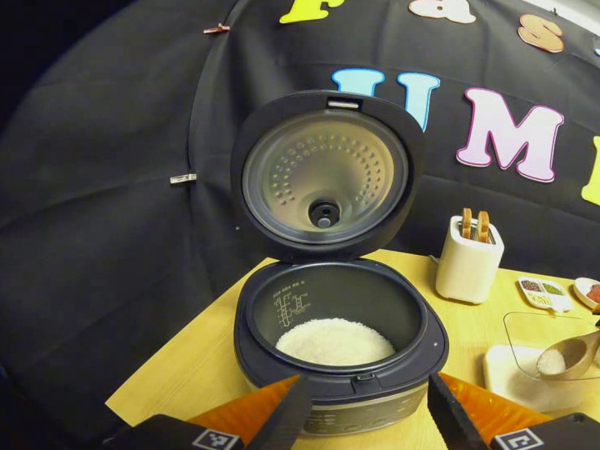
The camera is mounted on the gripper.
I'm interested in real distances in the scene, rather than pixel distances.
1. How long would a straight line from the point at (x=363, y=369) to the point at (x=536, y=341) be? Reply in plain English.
Just about 0.457 m.
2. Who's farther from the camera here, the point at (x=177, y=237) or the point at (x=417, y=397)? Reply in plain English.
The point at (x=177, y=237), it's more distant.
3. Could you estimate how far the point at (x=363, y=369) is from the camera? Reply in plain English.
Roughly 0.197 m.
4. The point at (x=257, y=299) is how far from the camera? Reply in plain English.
Depth: 0.309 m.
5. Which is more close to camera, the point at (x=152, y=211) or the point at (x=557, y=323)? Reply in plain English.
That's the point at (x=557, y=323).
